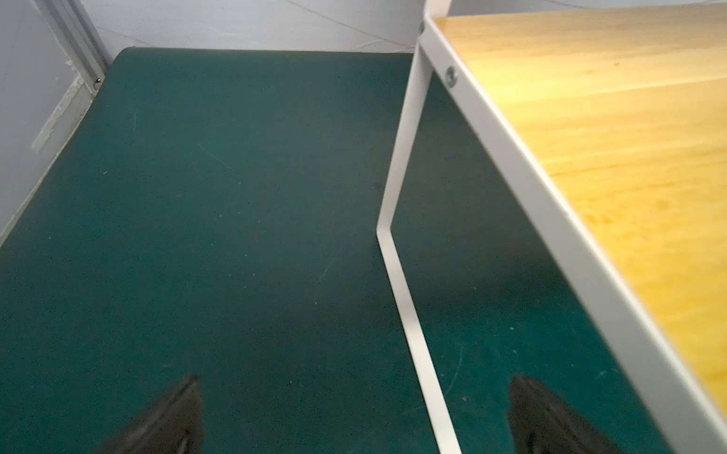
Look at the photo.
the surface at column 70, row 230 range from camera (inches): 9.8
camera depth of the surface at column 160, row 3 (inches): 13.6
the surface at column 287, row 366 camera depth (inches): 8.1
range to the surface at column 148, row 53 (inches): 15.2
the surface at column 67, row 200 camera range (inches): 10.4
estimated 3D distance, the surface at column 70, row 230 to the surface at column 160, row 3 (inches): 10.1
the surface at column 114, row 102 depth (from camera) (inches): 13.2
